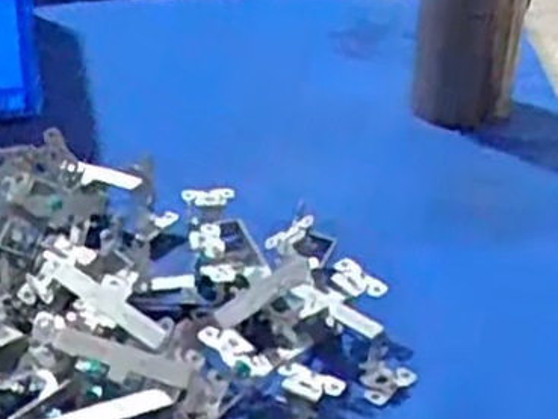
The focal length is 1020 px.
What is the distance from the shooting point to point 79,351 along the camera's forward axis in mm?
491

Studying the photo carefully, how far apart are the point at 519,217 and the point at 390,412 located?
0.787 ft

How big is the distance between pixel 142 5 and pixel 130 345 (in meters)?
0.60

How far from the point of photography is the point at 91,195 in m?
0.64

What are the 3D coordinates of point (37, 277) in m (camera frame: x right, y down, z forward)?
(-0.133, 0.038, 0.551)

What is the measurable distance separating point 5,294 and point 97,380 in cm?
9.3

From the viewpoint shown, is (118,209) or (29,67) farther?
(29,67)

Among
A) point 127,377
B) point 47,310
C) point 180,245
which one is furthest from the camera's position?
point 180,245

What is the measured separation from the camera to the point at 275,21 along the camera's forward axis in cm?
104.5

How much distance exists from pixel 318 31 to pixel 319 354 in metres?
0.53

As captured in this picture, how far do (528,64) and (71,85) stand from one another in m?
0.34

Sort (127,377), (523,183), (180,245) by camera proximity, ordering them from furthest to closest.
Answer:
(523,183), (180,245), (127,377)

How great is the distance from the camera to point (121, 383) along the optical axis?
49.3cm

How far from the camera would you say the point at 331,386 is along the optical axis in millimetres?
506

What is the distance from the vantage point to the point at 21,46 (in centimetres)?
74.8

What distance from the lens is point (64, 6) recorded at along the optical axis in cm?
100.0

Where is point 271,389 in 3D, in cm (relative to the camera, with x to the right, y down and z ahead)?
(-0.4, 9.0, 51.0)

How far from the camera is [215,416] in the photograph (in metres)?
0.51

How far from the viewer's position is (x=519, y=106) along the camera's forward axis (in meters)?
0.83

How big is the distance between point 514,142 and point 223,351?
338 mm

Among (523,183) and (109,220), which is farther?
(523,183)

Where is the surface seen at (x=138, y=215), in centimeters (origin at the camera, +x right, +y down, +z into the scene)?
(-8.9, 0.4, 63.9)

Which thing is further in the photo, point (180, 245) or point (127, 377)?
point (180, 245)
